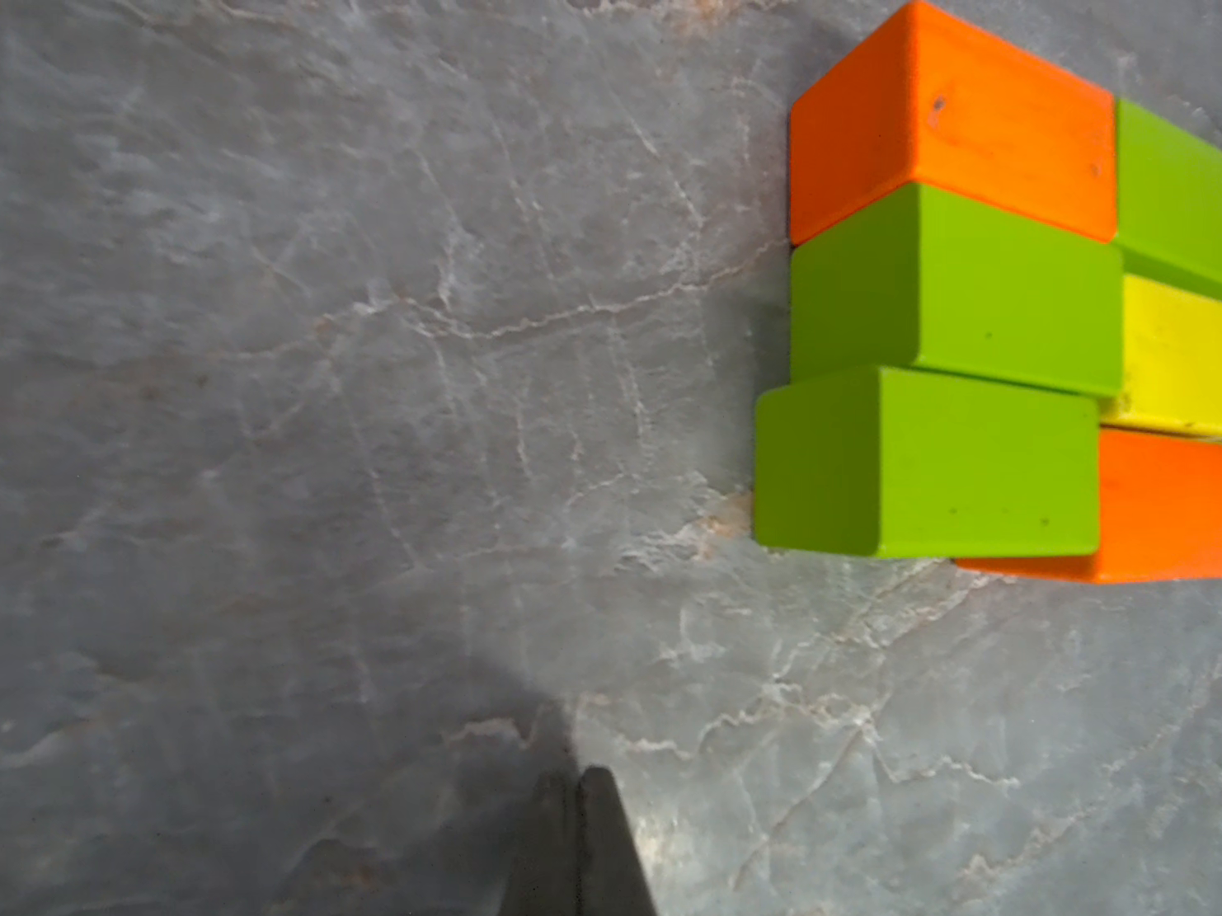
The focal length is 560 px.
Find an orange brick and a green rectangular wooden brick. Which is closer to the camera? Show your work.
Orange brick: at (944, 108), depth ≈ 9.5 cm
Green rectangular wooden brick: at (1186, 190), depth ≈ 12.3 cm
Compare the depths: 9.5 < 12.3
Closer to the camera: orange brick
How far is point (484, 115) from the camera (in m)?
0.097
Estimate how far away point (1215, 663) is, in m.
0.182
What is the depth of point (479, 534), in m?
0.095
